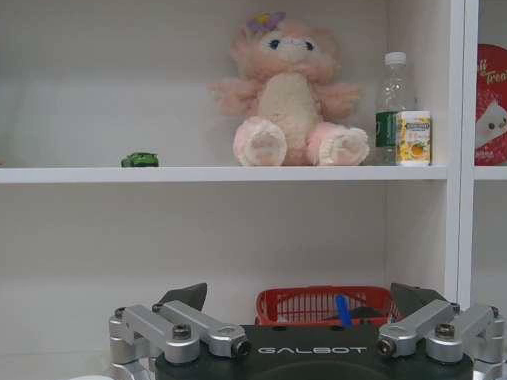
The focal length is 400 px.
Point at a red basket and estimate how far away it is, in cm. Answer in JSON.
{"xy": [308, 305], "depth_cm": 76.4}
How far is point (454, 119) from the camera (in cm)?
52.7
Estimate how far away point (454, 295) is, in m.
0.545
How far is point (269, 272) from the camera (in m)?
0.767
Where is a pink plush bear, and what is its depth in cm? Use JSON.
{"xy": [285, 95], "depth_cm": 62.5}
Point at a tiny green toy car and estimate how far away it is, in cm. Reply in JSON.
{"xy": [141, 159], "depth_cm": 58.4}
